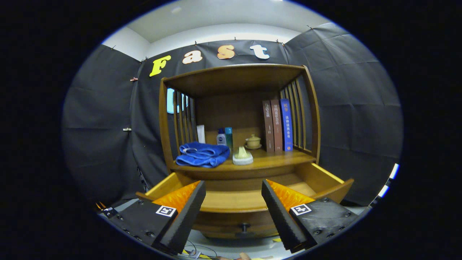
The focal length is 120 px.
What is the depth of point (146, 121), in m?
1.01
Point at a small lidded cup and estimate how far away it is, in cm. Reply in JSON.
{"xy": [253, 141], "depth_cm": 59.9}
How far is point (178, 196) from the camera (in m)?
0.09
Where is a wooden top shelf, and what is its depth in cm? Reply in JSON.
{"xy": [234, 74], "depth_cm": 39.5}
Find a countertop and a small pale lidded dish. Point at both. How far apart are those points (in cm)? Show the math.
Countertop: at (278, 161), depth: about 39.2 cm
Small pale lidded dish: at (242, 156), depth: about 40.4 cm
Gap across the image: about 12.9 cm
Depth gap = 40.4 - 39.2 = 1.2 cm
Total distance = sqrt(gap across the image^2 + depth gap^2) = sqrt(12.9^2 + 1.2^2) = 13.0 cm
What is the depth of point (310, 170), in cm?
33.9
